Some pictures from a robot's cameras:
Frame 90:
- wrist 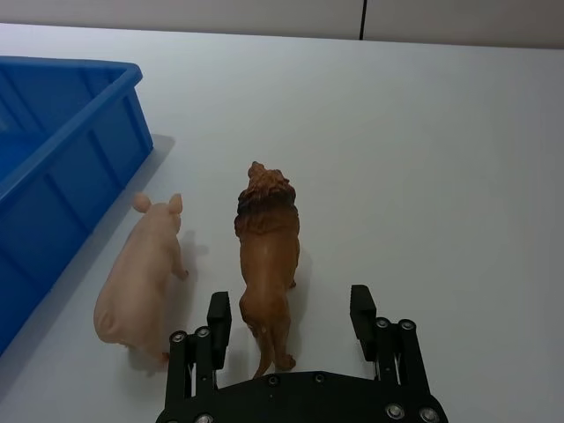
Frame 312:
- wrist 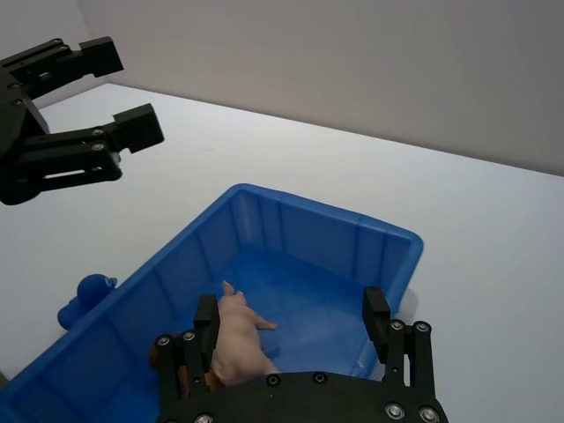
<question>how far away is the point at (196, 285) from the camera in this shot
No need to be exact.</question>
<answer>31 centimeters</answer>
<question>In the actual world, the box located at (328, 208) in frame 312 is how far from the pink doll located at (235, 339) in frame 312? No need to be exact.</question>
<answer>13 centimeters</answer>
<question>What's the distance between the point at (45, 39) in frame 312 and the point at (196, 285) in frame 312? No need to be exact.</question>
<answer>70 centimeters</answer>
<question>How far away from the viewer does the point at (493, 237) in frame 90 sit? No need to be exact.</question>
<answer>22 centimeters</answer>
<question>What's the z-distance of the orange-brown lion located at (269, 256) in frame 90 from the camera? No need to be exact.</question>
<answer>16 centimeters</answer>
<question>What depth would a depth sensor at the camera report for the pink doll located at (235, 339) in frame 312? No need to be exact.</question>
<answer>22 centimeters</answer>
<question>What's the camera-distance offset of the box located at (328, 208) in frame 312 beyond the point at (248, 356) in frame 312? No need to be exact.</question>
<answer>8 centimeters</answer>
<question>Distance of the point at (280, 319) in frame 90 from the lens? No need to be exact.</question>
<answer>16 centimeters</answer>
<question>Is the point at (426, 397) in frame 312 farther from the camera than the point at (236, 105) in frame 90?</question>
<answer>no</answer>
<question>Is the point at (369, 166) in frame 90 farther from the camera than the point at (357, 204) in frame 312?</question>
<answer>no</answer>
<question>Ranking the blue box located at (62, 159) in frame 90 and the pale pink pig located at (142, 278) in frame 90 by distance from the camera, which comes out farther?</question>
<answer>the blue box</answer>
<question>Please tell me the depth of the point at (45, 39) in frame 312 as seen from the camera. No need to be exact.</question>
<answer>70 centimeters</answer>
